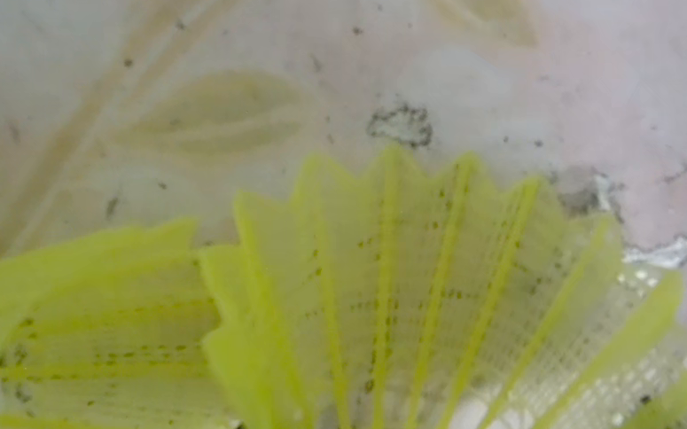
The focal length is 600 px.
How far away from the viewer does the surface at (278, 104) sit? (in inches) Approx. 3.8 in
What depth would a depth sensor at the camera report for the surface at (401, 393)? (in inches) Approx. 4.4 in
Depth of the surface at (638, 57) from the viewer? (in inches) Approx. 3.4 in
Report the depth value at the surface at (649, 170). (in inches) Approx. 3.7 in
